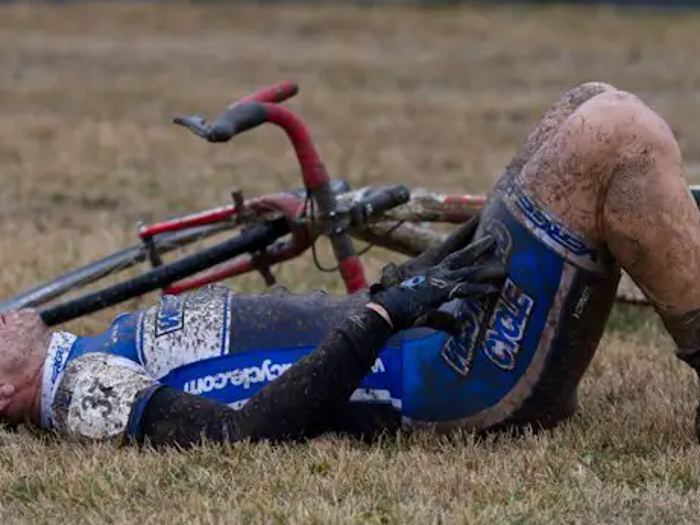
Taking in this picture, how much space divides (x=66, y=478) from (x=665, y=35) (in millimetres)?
22973

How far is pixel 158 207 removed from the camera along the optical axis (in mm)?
18237

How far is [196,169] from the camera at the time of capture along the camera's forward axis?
20.4 metres

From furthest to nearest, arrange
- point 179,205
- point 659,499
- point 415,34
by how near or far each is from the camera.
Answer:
point 415,34 → point 179,205 → point 659,499

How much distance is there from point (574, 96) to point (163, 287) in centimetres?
252

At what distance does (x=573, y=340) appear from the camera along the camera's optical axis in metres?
9.39

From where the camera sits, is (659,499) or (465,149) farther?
(465,149)

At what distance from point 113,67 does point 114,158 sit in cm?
871

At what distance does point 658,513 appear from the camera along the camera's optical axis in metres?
8.52

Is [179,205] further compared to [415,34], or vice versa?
[415,34]

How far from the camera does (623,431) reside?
33.0 ft

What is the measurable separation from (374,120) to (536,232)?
48.4 feet

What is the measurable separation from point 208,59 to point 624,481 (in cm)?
2134

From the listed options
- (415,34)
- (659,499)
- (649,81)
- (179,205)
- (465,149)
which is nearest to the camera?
(659,499)

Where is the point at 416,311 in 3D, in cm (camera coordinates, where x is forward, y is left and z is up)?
(928, -16, -12)

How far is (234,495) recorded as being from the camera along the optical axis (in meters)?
8.85

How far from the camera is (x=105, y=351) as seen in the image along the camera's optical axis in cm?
989

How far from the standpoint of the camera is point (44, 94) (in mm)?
26449

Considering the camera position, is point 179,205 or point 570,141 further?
point 179,205

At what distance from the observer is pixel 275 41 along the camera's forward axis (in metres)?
32.5

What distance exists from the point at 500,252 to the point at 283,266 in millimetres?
5816

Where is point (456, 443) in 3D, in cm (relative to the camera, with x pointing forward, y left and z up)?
(967, -27, -46)

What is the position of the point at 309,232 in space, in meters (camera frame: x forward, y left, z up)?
(12.14, 0.13, 0.09)
